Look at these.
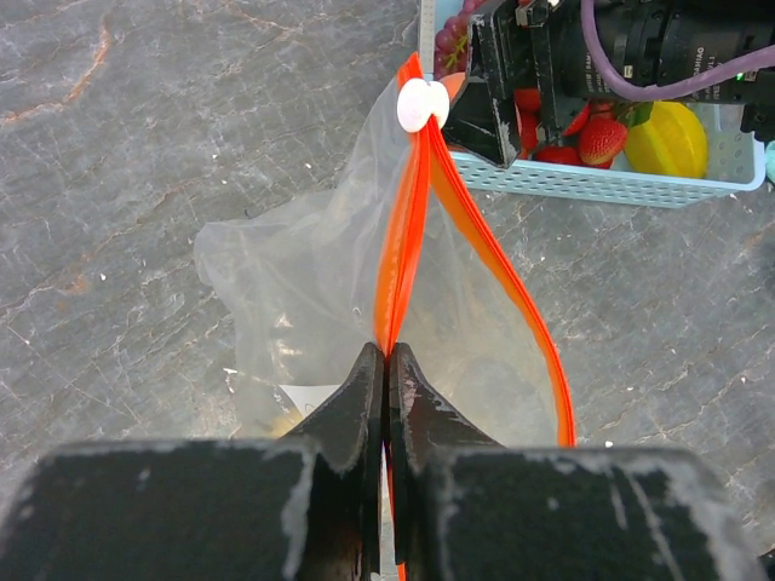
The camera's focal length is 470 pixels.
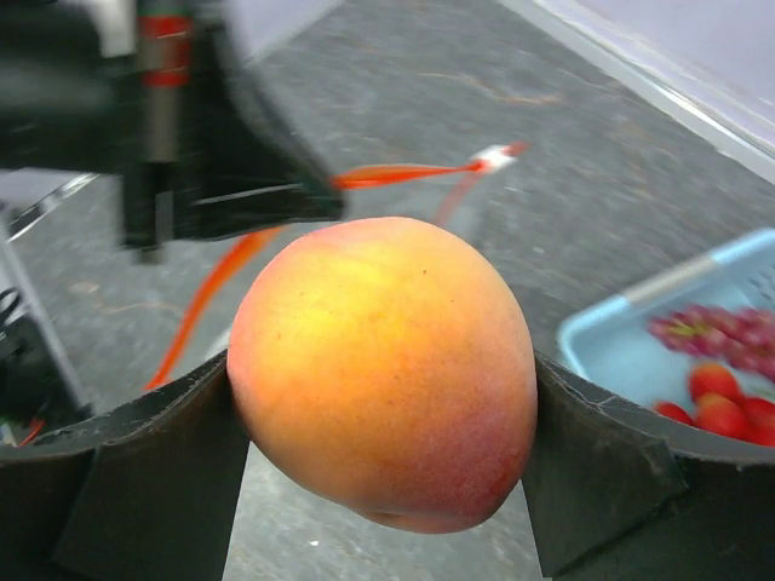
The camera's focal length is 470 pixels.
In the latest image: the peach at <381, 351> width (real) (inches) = 3
